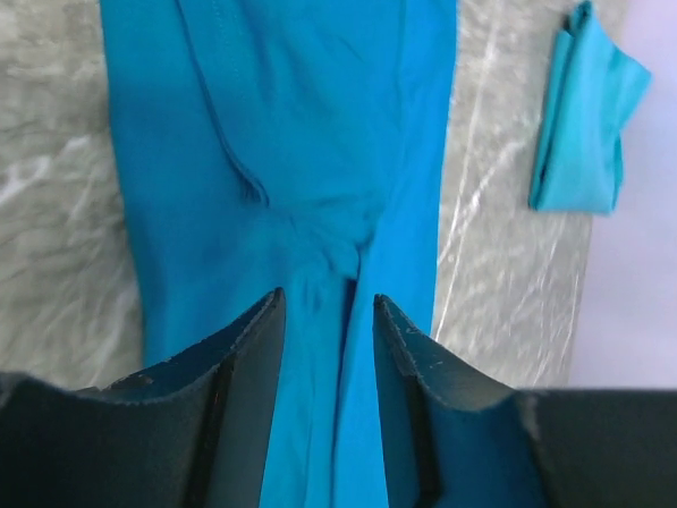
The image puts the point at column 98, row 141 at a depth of 0.16m.
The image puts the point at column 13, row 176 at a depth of 0.15m.
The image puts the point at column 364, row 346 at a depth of 0.29m.
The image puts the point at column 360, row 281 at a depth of 0.26m.
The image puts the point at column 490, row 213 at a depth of 0.40m.
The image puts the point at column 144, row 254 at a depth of 0.18m.
